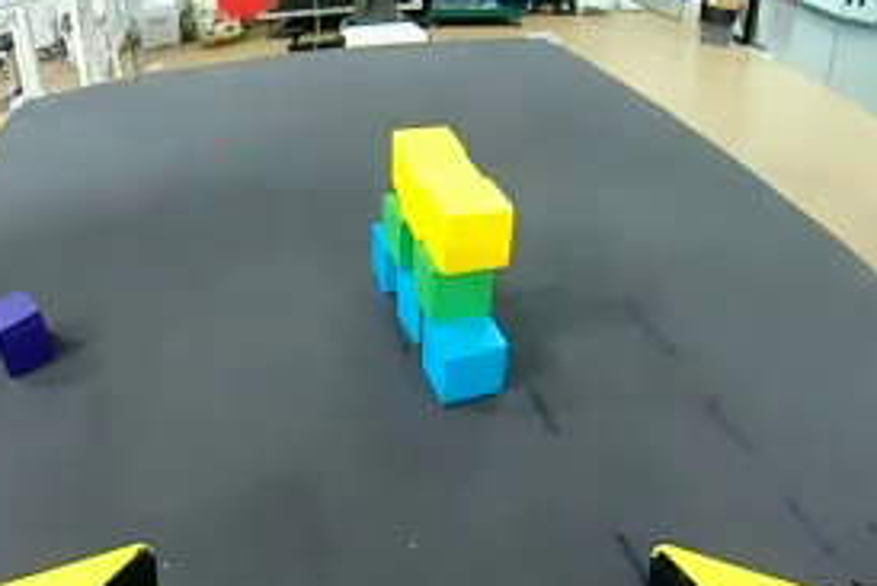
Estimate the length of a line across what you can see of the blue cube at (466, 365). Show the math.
Real size ≈ 3.7 cm
Edges: (460, 320), (471, 399)
Size in the image = √((471 − 460)² + (399 − 320)²) = 80 px
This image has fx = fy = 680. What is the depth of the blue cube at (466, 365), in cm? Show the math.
Depth = focal length × real size / size in the image = 680 × 3.7 / 80 = 31.4 cm
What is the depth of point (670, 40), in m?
3.862
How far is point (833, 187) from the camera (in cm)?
228.3
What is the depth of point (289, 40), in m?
3.493
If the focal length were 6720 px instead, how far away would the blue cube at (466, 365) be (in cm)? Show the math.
Depth = focal length × real size / size in the image = 6720 × 3.7 / 80 = 310.8 cm
